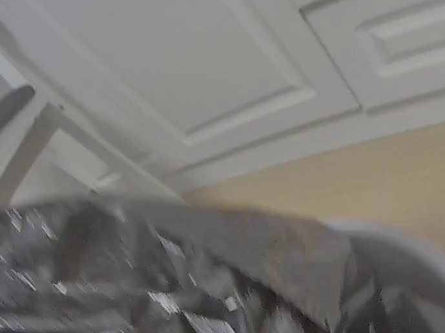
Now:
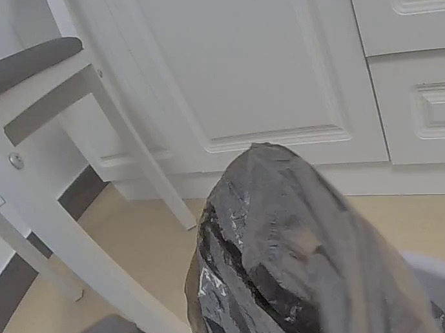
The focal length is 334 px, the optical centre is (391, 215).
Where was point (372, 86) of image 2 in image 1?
[316, 36]
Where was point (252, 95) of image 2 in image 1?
[206, 80]
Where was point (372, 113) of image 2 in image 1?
[327, 64]
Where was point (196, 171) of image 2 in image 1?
[184, 165]
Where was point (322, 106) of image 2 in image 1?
[275, 71]
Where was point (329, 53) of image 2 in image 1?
[263, 17]
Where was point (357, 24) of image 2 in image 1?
out of view
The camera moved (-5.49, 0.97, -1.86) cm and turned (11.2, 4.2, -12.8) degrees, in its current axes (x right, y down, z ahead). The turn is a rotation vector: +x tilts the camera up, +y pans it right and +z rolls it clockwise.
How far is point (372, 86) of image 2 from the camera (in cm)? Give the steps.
Match in image 1: (316, 36)
Lens distortion: too large to triangulate
Depth by eye ≈ 44.2 cm
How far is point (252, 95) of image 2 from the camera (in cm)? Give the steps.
Match in image 1: (206, 80)
Lens distortion: too large to triangulate
Depth by eye ≈ 48.1 cm
